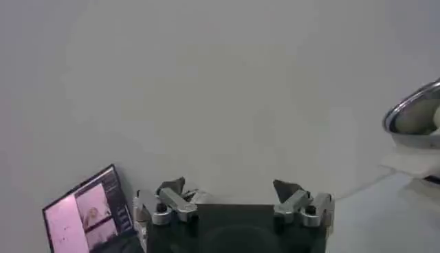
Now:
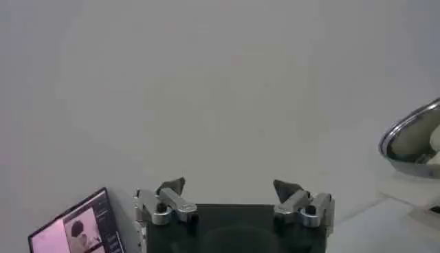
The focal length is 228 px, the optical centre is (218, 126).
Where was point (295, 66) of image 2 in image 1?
[302, 44]
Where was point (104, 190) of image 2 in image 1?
[112, 167]
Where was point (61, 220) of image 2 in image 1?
[73, 194]
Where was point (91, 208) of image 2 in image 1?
[100, 184]
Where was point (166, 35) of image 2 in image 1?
[171, 12]
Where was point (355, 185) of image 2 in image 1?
[357, 164]
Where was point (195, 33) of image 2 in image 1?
[201, 10]
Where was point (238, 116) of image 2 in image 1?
[243, 95]
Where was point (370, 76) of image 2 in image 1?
[377, 55]
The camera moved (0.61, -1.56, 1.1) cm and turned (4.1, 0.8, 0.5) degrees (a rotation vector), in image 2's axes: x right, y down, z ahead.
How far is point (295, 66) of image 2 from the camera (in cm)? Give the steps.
Match in image 1: (302, 44)
Lens distortion: small
With the camera's turn undone = (302, 44) rotated by (-4.1, -0.8, -0.5) degrees = (296, 62)
Shift in y = 62 - 66 = -4 px, too small to triangulate
Estimated depth ≈ 62.1 cm
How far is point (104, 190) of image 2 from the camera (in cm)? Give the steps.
Match in image 1: (112, 167)
Lens distortion: small
With the camera's turn undone = (112, 167) rotated by (-4.1, -0.8, -0.5) degrees = (107, 185)
Shift in y = 185 - 190 = -5 px, too small to triangulate
Estimated depth ≈ 74.6 cm
